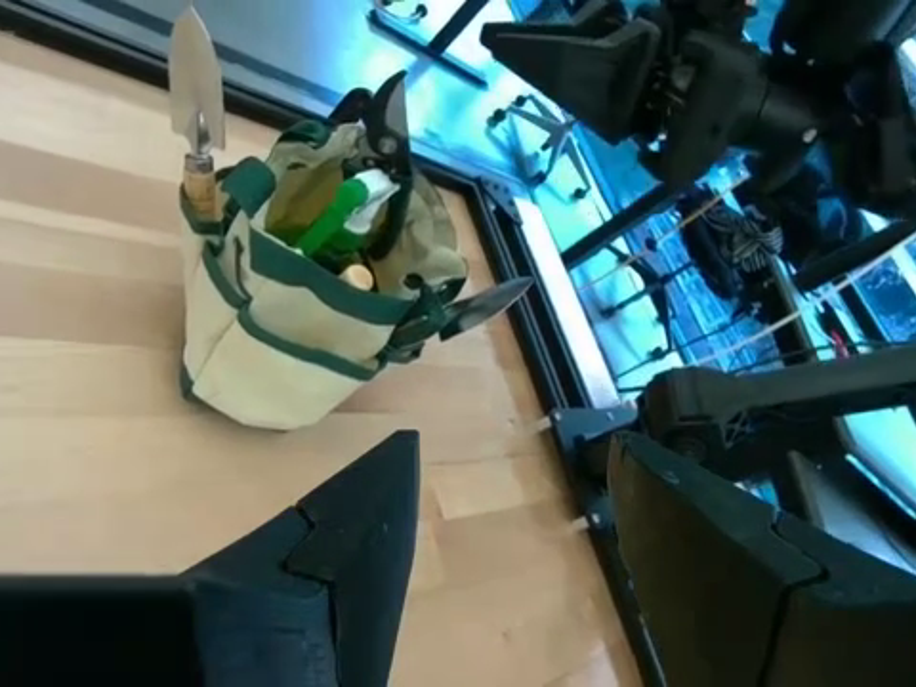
To end up at the silver trowel blade at pixel 193,86, should the green spray bottle at pixel 333,210 be nudged left or right?
1) right 2) left
Answer: 2)
To get the silver trowel blade at pixel 193,86 onto the green spray bottle at pixel 333,210, is the required image direction down or up?
1) down 2) up
Answer: 1)
